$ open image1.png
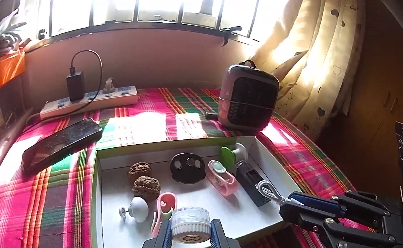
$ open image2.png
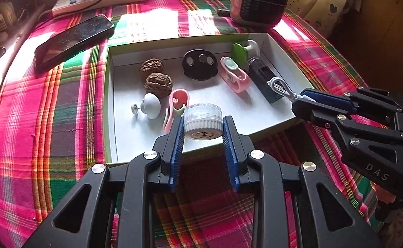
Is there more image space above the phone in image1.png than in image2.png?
yes
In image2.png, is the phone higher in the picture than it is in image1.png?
yes
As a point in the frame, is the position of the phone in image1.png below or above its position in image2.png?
below
